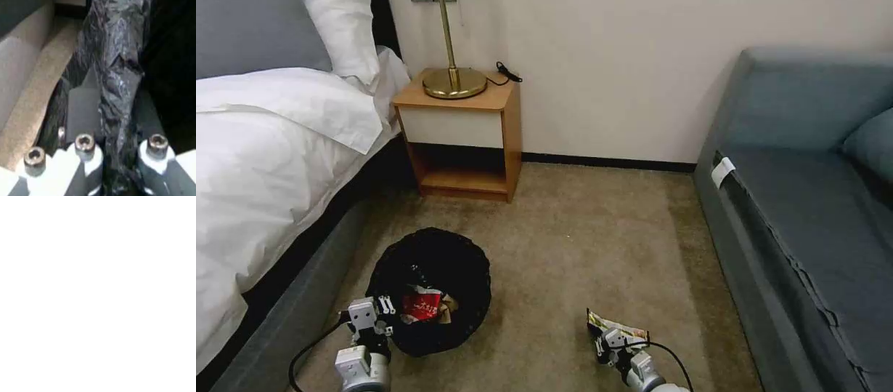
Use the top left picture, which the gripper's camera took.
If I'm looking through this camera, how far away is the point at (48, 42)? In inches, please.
39.0 in
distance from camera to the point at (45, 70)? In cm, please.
84.4 cm
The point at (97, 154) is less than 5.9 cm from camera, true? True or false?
false
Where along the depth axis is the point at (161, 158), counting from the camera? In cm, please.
9.3 cm
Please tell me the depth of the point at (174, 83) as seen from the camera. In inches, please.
8.7 in
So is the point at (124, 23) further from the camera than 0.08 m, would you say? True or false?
true
